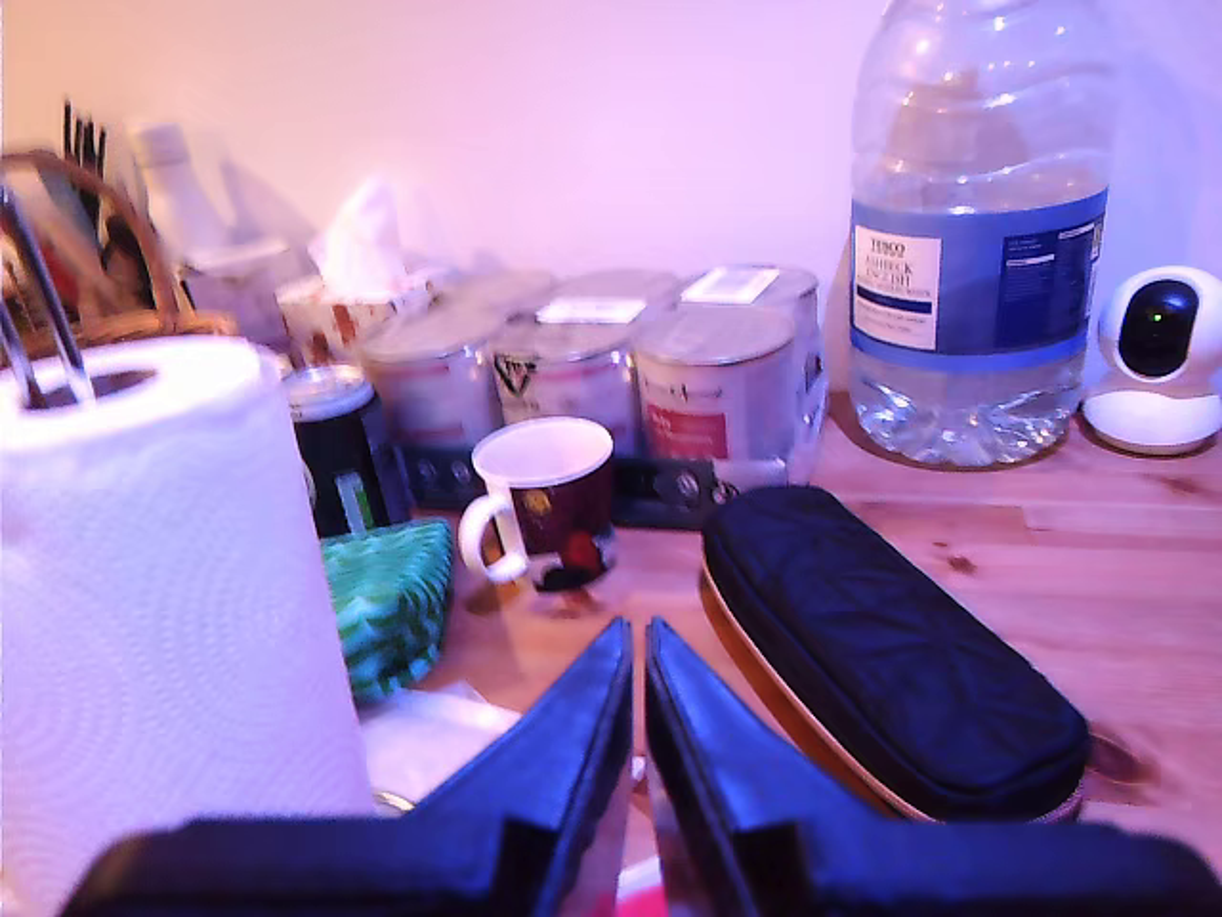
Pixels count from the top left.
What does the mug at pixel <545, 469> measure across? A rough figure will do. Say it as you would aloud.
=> eight centimetres
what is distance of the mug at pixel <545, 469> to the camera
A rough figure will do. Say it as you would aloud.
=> fifty centimetres
